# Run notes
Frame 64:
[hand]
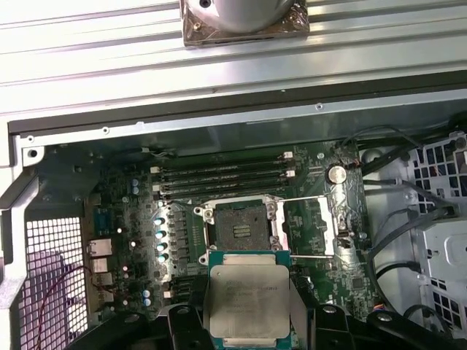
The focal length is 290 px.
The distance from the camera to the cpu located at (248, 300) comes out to sixteen centimetres.
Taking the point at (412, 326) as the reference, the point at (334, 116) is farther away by ten centimetres.
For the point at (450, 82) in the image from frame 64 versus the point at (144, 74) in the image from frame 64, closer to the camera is the point at (450, 82) in the image from frame 64.
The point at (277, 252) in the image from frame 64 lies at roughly seventeen centimetres from the camera.
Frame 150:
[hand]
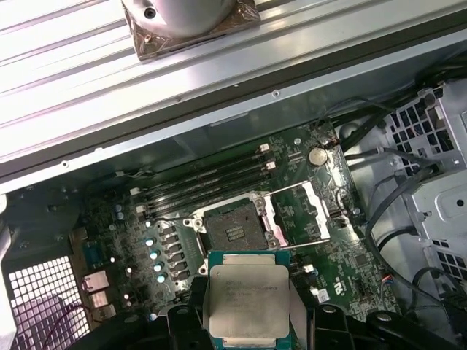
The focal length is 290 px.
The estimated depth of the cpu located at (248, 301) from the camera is fifteen centimetres.
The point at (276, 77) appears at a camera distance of eighteen centimetres.
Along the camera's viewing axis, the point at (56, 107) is thirty-six centimetres out.
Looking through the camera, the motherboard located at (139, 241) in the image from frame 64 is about thirty-three centimetres away.
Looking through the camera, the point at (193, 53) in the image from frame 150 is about thirty-six centimetres away.
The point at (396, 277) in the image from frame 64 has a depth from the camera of thirty-three centimetres.
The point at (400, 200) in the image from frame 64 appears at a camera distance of thirty-four centimetres.
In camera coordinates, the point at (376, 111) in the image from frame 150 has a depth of thirty-three centimetres.
